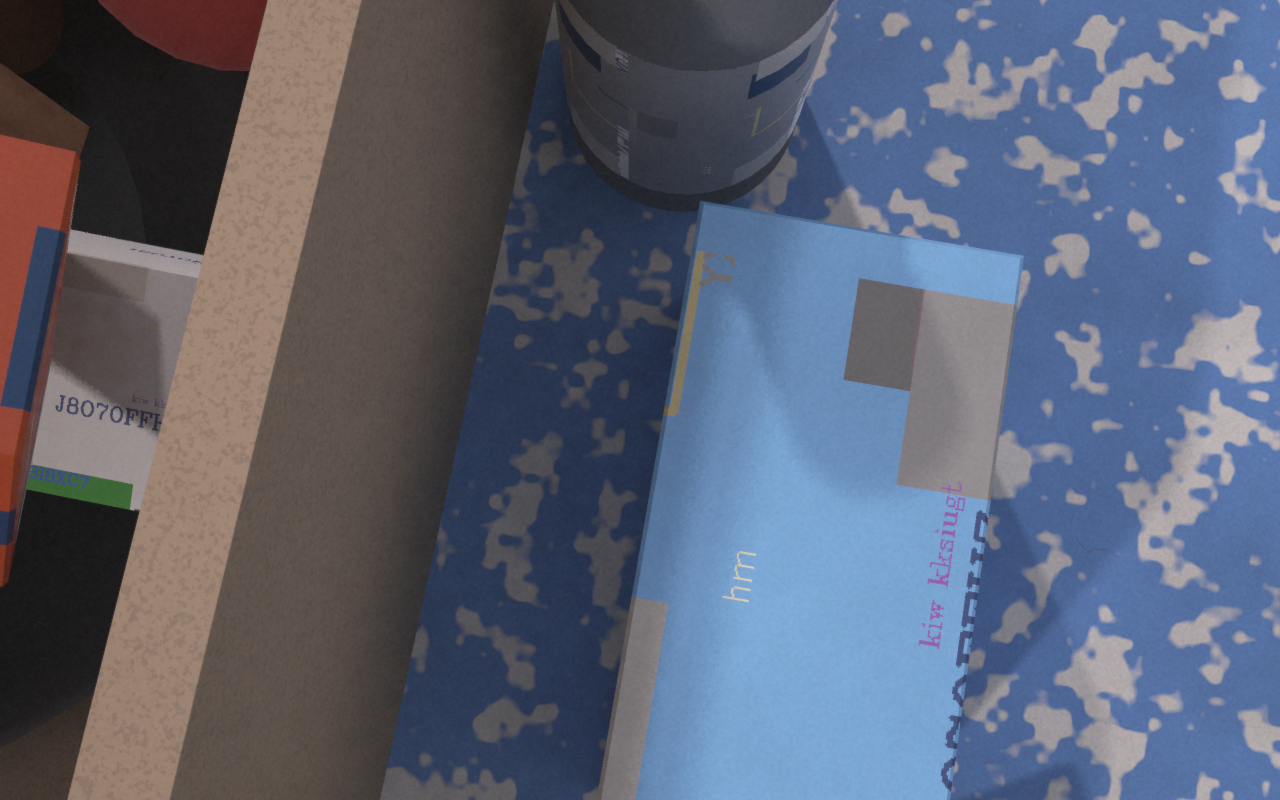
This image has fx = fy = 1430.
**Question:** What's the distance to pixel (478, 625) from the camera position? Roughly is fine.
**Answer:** 339mm

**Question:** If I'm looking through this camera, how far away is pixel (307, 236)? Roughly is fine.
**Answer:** 180mm

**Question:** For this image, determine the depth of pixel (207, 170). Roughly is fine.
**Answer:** 342mm

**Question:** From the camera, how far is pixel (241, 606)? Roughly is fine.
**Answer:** 183mm

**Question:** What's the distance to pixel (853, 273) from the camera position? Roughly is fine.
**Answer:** 271mm

